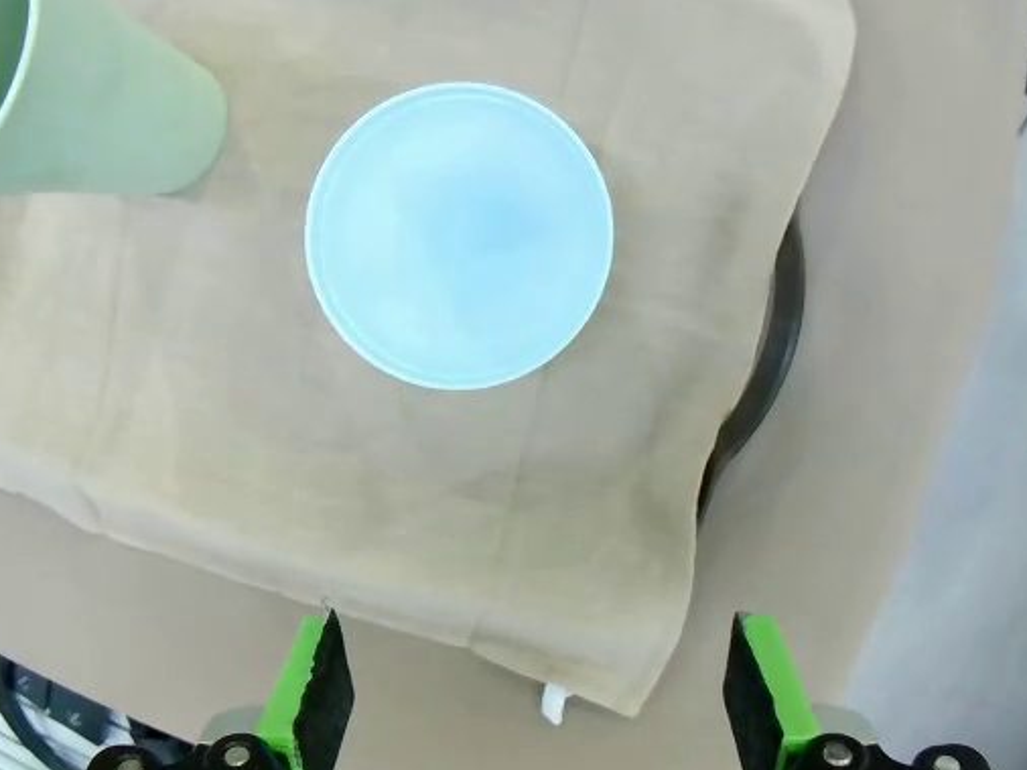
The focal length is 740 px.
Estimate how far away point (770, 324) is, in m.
0.29
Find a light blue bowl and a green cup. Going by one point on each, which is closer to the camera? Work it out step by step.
Light blue bowl: at (459, 228), depth ≈ 26.0 cm
Green cup: at (17, 84), depth ≈ 14.8 cm
Comparison: 14.8 < 26.0
Answer: green cup
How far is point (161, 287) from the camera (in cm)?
31.5
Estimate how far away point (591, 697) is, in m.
0.35
